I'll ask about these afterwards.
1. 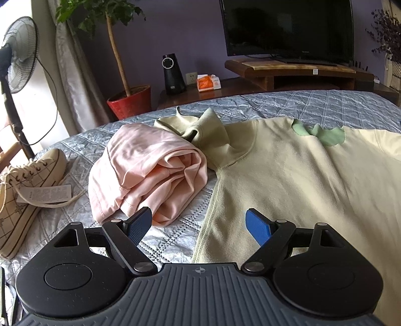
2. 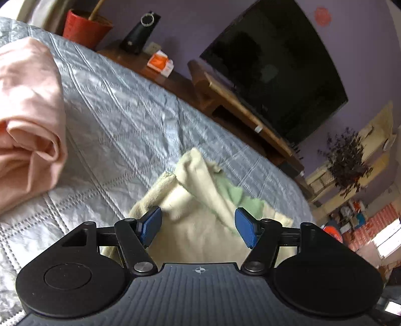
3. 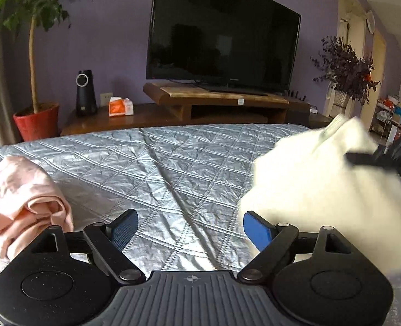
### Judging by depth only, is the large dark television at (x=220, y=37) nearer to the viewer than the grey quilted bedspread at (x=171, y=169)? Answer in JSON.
{"result": false}

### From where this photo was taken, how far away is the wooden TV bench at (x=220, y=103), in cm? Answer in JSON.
{"result_cm": 103.8}

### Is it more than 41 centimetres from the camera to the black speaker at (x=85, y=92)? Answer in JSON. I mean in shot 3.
{"result": true}

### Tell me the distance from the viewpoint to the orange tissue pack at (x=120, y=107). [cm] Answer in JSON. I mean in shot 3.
{"result_cm": 95.7}

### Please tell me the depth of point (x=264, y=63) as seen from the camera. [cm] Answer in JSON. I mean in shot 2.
{"result_cm": 88.3}

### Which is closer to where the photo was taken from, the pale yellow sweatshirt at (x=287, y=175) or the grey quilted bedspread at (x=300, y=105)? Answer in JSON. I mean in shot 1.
{"result": "pale yellow sweatshirt"}

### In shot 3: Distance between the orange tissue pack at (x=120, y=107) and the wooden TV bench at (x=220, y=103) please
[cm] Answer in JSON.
{"result_cm": 51.1}

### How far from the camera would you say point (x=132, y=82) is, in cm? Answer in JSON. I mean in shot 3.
{"result_cm": 117.8}

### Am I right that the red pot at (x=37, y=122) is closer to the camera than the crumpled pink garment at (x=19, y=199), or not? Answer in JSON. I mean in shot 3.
{"result": false}

